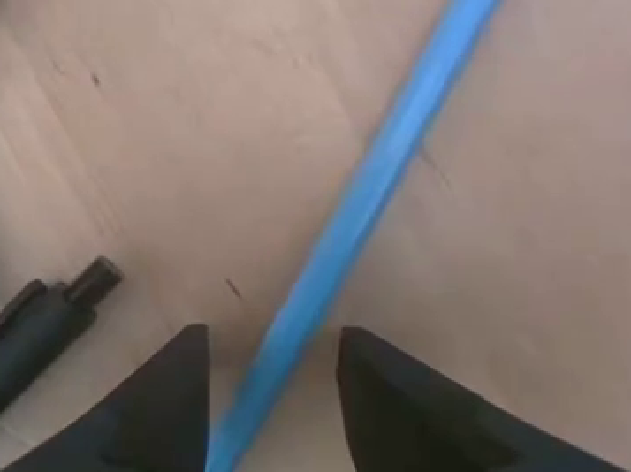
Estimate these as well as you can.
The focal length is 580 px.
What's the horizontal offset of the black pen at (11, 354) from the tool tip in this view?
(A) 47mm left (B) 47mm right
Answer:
A
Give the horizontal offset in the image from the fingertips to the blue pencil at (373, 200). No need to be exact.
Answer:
13mm right.
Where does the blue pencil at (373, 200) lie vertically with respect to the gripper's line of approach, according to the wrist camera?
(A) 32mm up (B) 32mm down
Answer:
A
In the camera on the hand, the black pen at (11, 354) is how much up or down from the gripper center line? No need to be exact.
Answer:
7mm up.
